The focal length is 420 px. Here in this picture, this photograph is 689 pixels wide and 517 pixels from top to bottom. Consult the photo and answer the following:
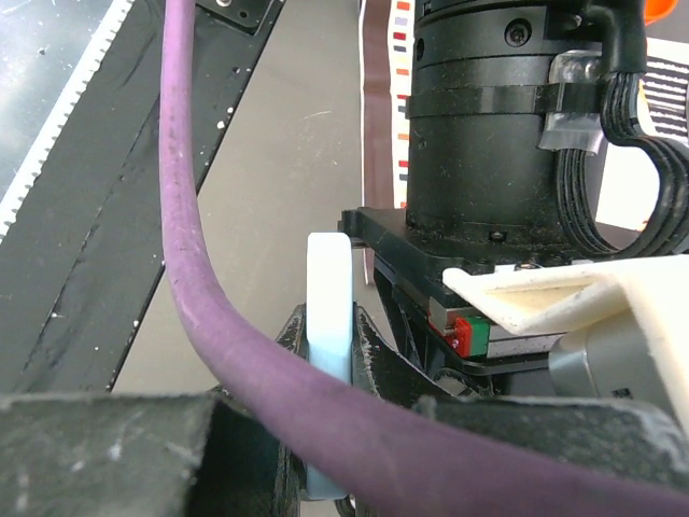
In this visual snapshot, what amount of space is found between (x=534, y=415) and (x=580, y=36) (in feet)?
0.325

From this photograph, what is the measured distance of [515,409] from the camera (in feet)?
0.111

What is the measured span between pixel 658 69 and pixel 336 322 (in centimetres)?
62.1

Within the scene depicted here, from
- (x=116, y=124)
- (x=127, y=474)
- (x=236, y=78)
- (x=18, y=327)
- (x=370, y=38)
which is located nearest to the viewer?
(x=127, y=474)

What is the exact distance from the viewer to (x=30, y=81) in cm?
34.2

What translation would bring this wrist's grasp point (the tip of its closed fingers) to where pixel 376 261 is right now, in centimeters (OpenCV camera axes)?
(1.7, -2.1, 2.3)

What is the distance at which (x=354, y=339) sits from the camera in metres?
0.105

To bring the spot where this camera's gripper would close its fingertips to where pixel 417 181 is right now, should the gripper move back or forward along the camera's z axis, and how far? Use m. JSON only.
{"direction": "back", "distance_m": 0.024}

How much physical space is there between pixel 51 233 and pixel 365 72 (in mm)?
317

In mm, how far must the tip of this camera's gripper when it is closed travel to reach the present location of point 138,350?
255

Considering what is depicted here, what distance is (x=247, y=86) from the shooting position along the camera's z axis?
392mm

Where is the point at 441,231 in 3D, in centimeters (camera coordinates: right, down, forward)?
(2.7, -0.9, 11.8)

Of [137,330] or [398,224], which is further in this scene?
[137,330]

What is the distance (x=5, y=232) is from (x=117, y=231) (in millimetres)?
79

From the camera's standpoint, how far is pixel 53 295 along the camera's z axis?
32.4 centimetres

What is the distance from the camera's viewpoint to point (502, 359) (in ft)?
0.298

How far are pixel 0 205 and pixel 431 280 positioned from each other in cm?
36.8

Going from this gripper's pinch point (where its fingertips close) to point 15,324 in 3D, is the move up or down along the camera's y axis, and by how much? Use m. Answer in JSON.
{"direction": "down", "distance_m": 0.027}

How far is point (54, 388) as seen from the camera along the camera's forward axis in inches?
12.49

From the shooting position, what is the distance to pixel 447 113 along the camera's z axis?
109 millimetres

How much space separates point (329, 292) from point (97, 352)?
0.302 metres

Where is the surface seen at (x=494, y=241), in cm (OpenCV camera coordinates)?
(3.9, -0.5, 10.8)

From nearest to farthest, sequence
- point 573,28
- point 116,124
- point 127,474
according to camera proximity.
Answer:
1. point 127,474
2. point 573,28
3. point 116,124

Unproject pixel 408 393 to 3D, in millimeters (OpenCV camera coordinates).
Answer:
(12, 24, 78)

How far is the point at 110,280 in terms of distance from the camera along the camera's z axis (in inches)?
13.28

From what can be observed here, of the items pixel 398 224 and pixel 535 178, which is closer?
pixel 535 178
